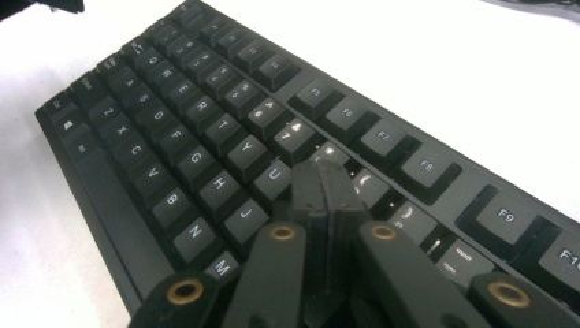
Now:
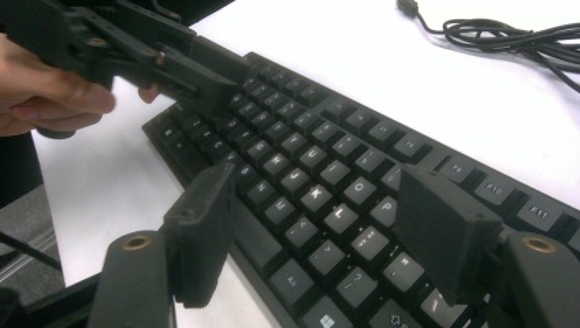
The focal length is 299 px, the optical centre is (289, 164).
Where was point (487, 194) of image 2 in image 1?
[563, 269]
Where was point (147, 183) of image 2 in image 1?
[43, 200]
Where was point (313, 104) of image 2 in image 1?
[279, 85]
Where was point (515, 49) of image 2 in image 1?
[571, 1]
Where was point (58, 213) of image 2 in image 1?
out of view
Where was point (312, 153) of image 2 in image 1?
[275, 174]
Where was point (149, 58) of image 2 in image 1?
out of view
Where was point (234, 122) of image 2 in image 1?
[161, 112]
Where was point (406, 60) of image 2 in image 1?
[411, 14]
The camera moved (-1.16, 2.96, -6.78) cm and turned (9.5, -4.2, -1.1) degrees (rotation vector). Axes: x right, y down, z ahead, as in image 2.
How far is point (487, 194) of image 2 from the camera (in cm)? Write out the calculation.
Match in image 1: (563, 269)
Lens distortion: small
Corrected for the turn = (563, 269) rotated by (-9.5, 4.2, 1.1) degrees = (629, 347)
Parallax in y = 347 - 194 = 153 px
Pixels from centre = 347 - 164 = 183 px
Depth = (focal length · move down - pixels from centre · move ahead) / parallax = (299 · 2.96 - 183 · (-6.78)) / 153 = (885.04 - (-1240.74)) / 153 = 2125.78 / 153 = 13.9 cm
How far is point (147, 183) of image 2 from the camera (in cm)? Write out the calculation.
Match in image 1: (43, 200)
Lens distortion: small
Corrected for the turn = (43, 200) rotated by (-9.5, 4.2, 1.1) degrees = (70, 244)
Parallax in x = 70 - 147 = -77 px
Pixels from centre = 70 - 289 = -219 px
Depth = (focal length · move right - pixels from centre · move ahead) / parallax = (299 · (-1.16) - (-219) · (-6.78)) / (-77) = (-346.84 - 1484.82) / (-77) = -1831.66 / (-77) = 23.8 cm
